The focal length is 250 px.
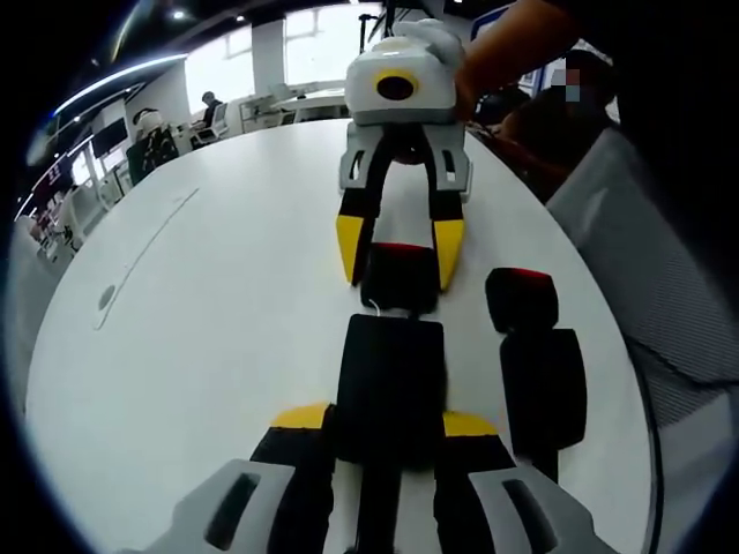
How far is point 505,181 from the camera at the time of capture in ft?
1.056

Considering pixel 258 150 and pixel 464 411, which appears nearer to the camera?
pixel 464 411

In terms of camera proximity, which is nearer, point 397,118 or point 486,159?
point 397,118

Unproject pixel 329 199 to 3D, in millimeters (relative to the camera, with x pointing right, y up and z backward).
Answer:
(-59, 108, -256)

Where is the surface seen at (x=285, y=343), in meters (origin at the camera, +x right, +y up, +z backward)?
(-0.062, -0.031, -0.147)

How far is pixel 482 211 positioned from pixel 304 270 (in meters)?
0.204

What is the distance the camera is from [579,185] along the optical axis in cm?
23.7

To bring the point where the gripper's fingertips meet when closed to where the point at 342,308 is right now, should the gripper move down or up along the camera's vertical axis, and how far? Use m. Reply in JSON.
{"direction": "up", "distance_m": 0.049}

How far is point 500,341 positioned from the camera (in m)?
0.153

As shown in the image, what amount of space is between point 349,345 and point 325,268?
0.312 ft

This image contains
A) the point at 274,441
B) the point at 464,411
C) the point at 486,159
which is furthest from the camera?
the point at 486,159

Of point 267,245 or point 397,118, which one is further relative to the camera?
point 267,245

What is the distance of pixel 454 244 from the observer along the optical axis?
155 millimetres

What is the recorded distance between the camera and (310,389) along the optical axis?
0.426 feet

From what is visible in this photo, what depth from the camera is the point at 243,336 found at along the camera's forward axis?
14.8 cm

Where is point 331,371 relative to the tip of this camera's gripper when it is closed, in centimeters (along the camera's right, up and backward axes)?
(-3.3, 1.4, -2.2)

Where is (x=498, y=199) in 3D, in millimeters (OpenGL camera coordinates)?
(152, 126, -278)

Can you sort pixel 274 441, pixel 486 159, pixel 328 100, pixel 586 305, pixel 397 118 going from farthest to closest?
pixel 328 100
pixel 486 159
pixel 586 305
pixel 397 118
pixel 274 441

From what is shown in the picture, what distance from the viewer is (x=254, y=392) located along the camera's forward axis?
12.5 cm

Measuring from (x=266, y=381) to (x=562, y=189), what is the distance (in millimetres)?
421

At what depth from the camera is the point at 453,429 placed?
0.279ft

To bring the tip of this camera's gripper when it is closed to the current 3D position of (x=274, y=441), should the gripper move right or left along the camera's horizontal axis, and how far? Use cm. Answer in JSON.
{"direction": "left", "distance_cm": 4.3}

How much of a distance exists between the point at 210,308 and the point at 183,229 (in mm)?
172

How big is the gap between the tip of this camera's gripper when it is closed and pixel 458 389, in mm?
45

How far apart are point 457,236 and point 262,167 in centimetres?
35.3

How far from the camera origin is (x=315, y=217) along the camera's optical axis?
0.764ft

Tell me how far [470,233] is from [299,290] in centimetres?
16.6
